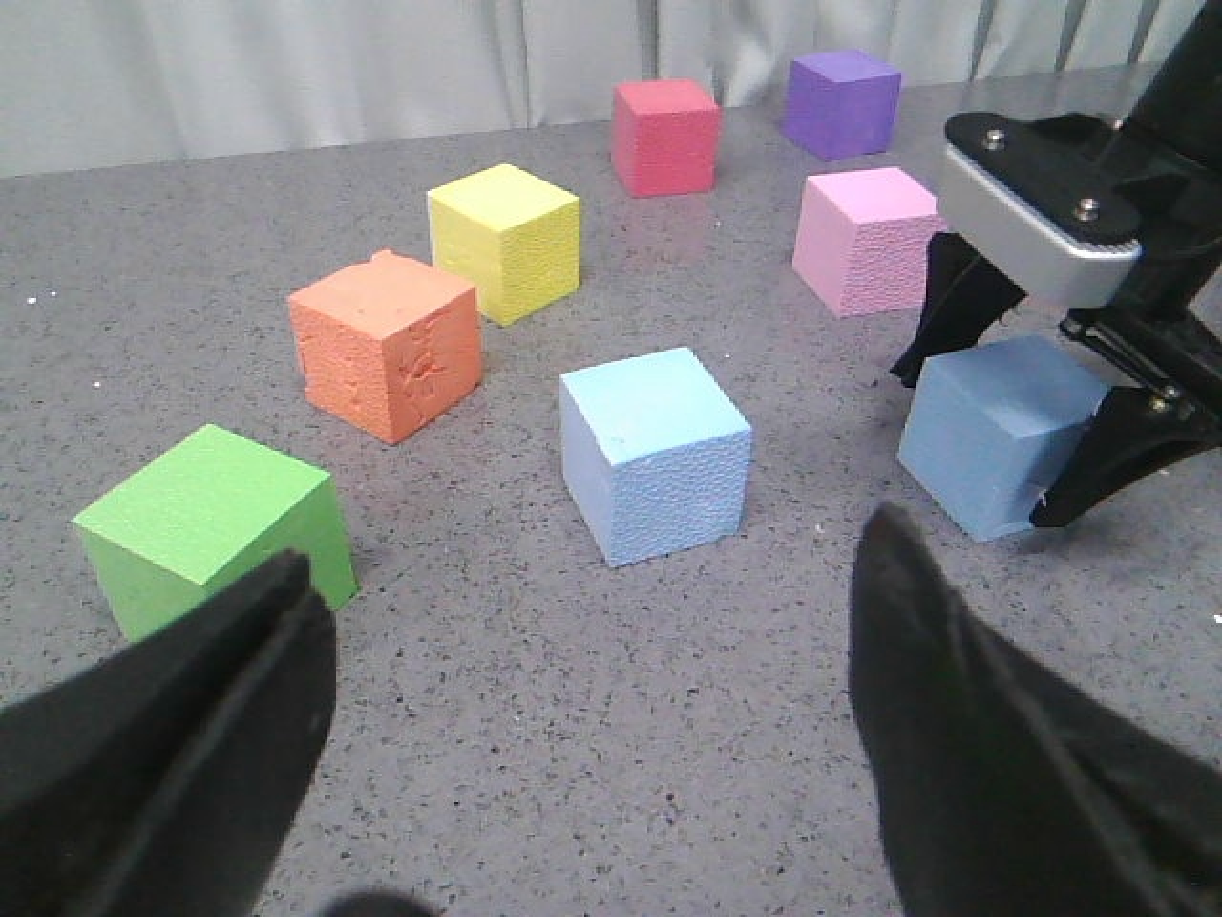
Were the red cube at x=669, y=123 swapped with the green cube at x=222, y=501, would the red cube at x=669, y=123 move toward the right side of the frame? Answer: no
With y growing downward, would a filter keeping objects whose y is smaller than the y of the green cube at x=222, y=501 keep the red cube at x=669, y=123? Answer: yes
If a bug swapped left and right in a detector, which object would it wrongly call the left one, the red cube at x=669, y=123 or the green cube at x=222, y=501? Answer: the red cube
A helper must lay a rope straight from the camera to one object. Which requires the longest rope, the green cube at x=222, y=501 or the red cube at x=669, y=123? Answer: the red cube
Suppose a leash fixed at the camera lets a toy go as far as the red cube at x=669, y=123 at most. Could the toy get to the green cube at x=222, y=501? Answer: yes
